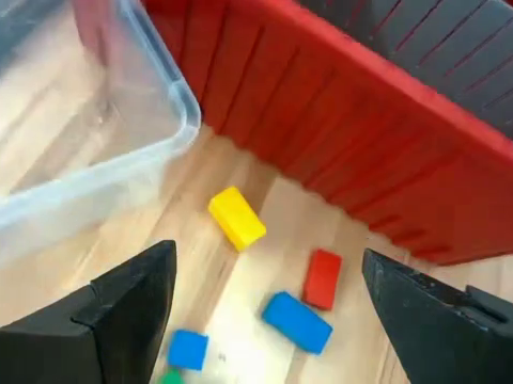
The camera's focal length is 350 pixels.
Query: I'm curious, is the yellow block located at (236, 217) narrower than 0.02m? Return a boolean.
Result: false
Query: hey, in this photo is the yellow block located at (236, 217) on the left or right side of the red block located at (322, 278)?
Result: left
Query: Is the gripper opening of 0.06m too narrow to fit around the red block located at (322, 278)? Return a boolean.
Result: false
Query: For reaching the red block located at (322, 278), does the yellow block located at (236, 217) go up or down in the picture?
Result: down
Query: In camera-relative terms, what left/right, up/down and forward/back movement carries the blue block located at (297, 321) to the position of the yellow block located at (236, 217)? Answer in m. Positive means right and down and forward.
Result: -0.059, -0.100, +0.020
